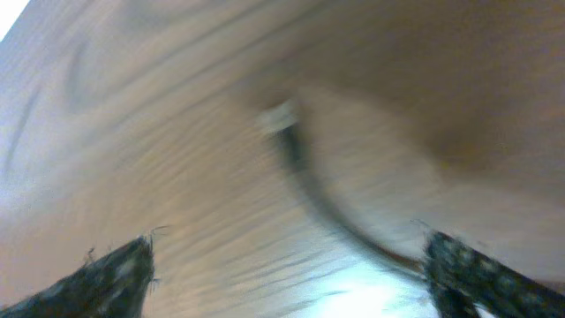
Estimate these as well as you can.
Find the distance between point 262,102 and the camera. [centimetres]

15.3 centimetres.

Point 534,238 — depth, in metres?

0.113 metres.

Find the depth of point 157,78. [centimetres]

17.9 centimetres.

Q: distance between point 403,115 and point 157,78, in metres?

0.145 metres.

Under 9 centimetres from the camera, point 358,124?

No.

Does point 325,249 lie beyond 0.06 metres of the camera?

Yes.

